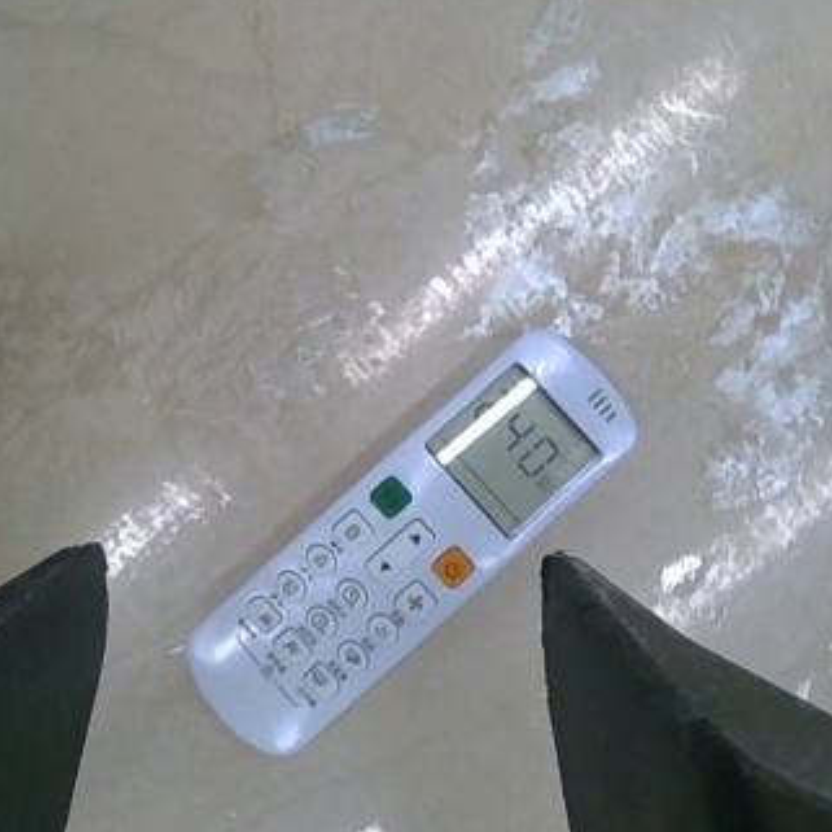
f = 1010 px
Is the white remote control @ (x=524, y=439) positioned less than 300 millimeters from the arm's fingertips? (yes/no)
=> yes
